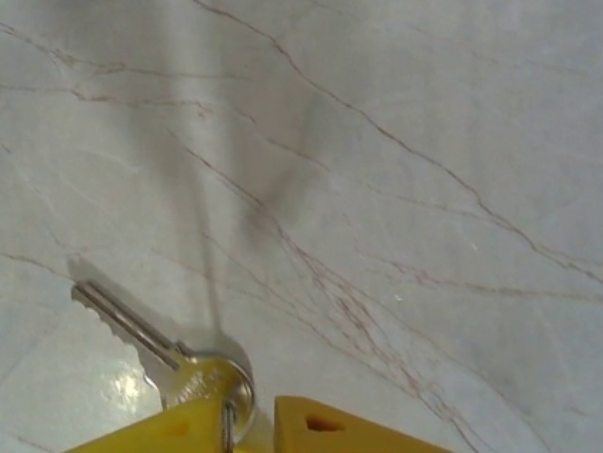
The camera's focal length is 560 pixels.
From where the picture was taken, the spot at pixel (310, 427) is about 0.08 meters away.
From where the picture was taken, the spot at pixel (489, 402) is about 0.10 meters away.
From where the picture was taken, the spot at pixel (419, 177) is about 0.10 meters away.
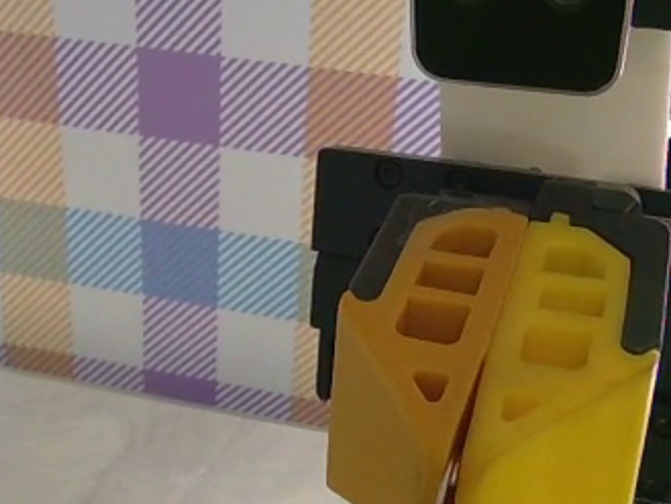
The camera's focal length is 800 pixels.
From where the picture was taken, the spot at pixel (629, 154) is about 0.17 meters away.
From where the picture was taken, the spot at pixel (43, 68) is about 0.85 meters away.
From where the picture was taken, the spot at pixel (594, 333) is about 0.12 meters away.
